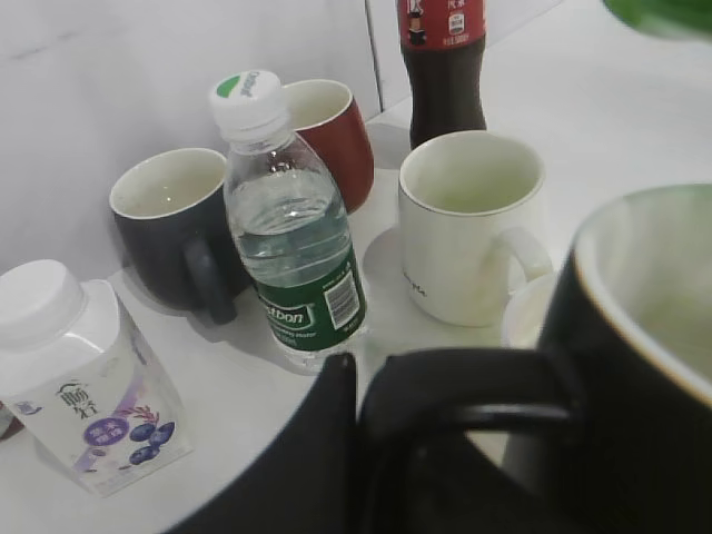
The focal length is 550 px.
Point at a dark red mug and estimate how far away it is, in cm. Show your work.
Position in the image: (333, 128)
Opposite edges: (309, 80), (364, 200)
Size in pixels = sqrt((364 - 309)**2 + (200 - 80)**2) = 132 px
Actual size ~ 10.6 cm
Depth = focal length * actual size / size in pixels = 550 * 10.6 / 132 = 44.2 cm
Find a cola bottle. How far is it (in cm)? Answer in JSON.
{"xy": [442, 62], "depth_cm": 38.8}
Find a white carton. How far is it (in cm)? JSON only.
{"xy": [78, 378], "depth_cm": 24.2}
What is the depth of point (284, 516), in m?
0.063
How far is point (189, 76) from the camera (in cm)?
41.2
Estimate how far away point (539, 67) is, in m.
0.572
